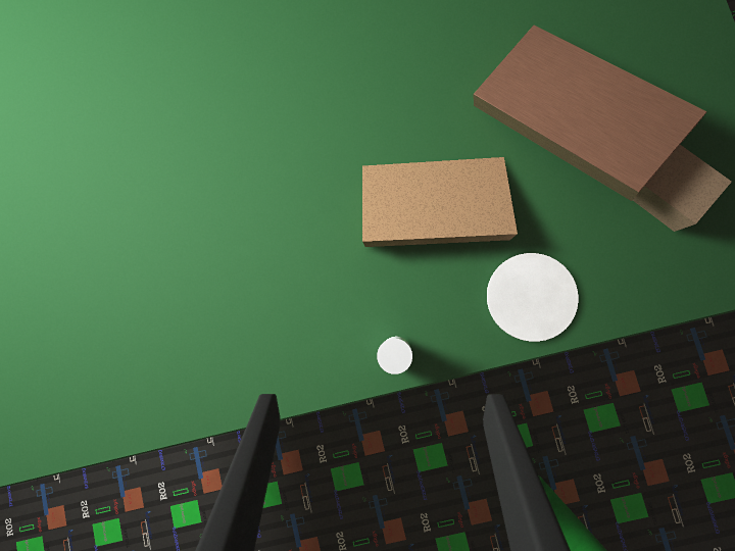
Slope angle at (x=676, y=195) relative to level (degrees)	0 degrees
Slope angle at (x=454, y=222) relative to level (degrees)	19 degrees
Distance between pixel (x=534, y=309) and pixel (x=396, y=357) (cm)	17.0cm
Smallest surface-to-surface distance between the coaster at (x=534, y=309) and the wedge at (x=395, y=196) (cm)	1.9cm
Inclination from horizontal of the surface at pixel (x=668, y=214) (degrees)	90 degrees
